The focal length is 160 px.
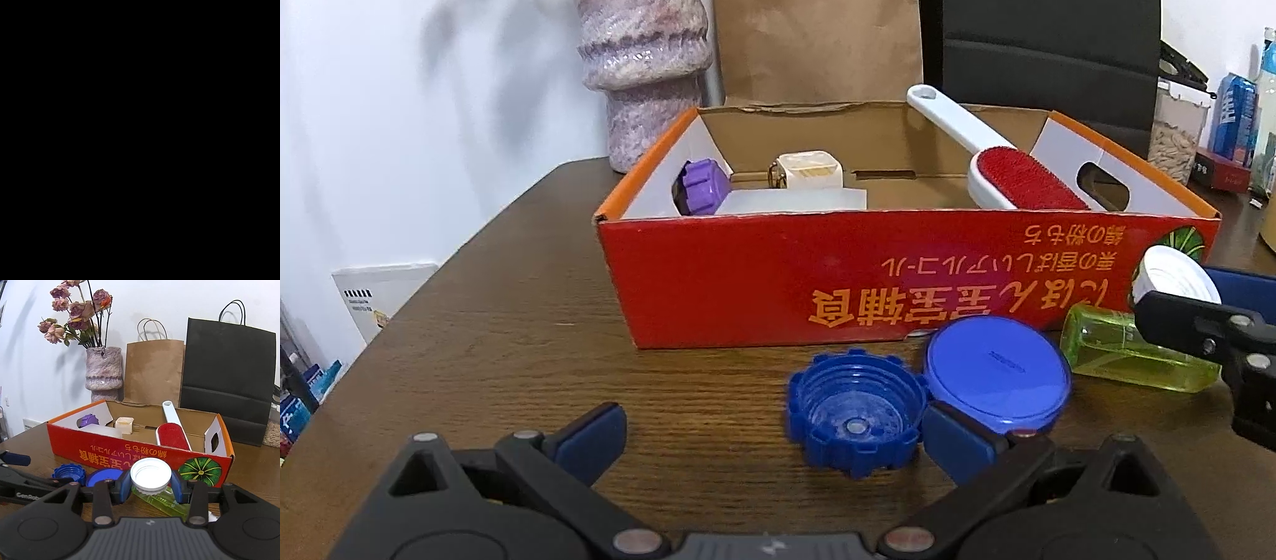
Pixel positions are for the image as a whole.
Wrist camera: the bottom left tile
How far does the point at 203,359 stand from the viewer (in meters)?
0.378

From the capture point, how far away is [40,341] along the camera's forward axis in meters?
0.761

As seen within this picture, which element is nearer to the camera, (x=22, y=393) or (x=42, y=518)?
(x=42, y=518)

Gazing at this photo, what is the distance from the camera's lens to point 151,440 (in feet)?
1.262

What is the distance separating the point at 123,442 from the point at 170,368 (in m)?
0.322

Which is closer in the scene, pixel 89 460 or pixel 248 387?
pixel 89 460

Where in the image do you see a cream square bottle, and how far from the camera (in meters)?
(125,423), 0.403 meters

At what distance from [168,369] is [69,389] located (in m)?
0.528

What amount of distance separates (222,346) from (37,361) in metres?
0.990

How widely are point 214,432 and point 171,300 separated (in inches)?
18.71

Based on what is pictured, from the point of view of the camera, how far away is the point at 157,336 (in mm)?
511

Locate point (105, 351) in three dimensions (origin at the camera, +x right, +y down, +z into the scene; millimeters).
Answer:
(-114, -225, 480)

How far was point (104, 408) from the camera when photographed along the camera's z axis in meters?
0.468

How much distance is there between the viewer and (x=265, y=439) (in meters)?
0.355

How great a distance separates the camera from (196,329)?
1.196ft

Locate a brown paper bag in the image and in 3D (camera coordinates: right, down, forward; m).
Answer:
(152, 370), at (0.039, -0.155, 0.484)

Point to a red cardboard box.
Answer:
(107, 450)

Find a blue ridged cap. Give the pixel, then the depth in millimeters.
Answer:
(68, 473), 226 millimeters

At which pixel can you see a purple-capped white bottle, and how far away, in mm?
[88,420], 368 mm

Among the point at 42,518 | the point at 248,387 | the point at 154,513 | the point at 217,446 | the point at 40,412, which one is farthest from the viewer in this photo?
the point at 40,412

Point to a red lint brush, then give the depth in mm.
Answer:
[173, 435], 286 mm

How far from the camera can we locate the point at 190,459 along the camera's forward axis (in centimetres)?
19.4

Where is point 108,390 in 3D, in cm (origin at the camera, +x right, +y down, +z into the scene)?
(-10.9, -10.0, 53.9)
